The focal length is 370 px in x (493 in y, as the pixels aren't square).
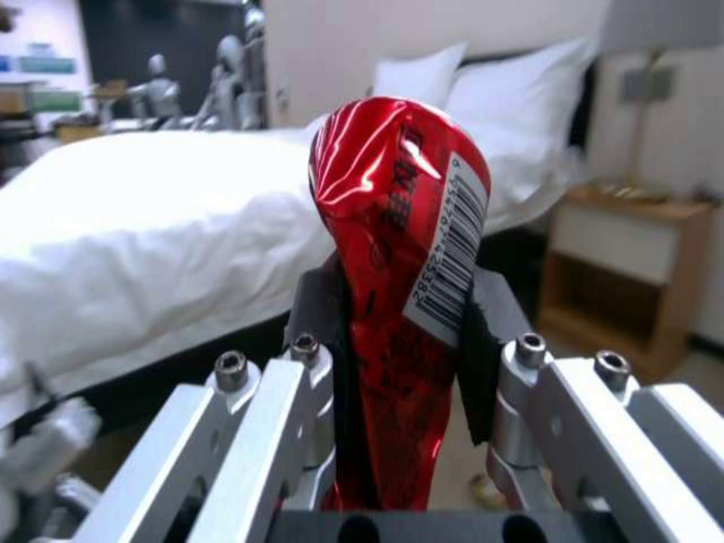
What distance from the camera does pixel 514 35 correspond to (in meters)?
1.806

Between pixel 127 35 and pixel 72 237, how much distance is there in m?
5.519

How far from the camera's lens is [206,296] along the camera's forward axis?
748mm

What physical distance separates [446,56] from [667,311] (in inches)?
55.41

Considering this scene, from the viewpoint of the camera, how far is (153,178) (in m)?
0.832

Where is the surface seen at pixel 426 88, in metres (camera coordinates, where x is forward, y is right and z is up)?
(2.010, 0.342, 0.763)

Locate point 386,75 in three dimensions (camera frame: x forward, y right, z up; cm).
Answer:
(235.0, 14.2, 95.4)

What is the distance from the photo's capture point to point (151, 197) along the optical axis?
2.369ft

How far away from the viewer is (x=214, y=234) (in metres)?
0.747

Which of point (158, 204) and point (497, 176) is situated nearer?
point (158, 204)

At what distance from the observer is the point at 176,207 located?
725 mm

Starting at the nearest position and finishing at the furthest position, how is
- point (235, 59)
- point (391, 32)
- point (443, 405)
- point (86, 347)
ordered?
point (443, 405)
point (86, 347)
point (391, 32)
point (235, 59)

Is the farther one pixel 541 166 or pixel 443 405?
pixel 541 166

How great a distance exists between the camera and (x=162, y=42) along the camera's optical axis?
16.005ft

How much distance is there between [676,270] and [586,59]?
30.81 inches

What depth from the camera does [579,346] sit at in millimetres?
1340

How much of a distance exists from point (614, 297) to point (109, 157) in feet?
6.032
